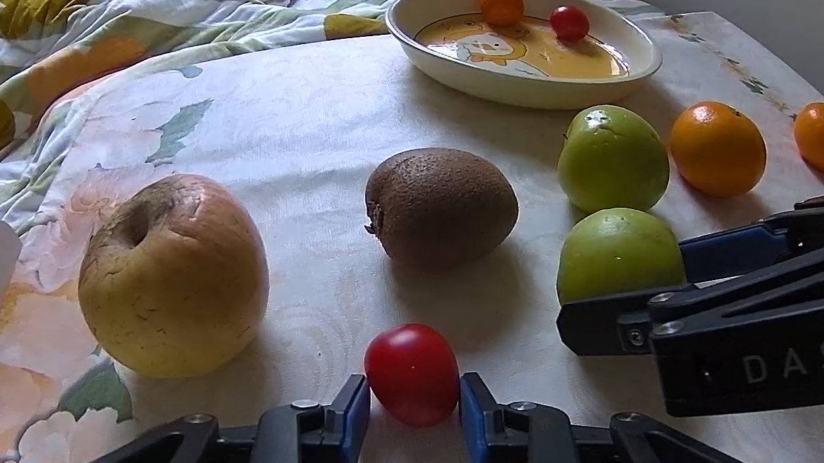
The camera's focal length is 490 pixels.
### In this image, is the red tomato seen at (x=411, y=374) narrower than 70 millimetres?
Yep

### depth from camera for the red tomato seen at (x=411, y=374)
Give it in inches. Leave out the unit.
5.5

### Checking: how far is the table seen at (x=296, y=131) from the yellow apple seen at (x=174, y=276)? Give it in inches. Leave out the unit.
6.3

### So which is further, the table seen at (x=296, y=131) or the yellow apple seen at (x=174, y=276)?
table

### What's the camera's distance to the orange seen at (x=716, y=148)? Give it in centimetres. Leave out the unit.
21.1

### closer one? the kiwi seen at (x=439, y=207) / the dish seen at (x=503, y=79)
kiwi

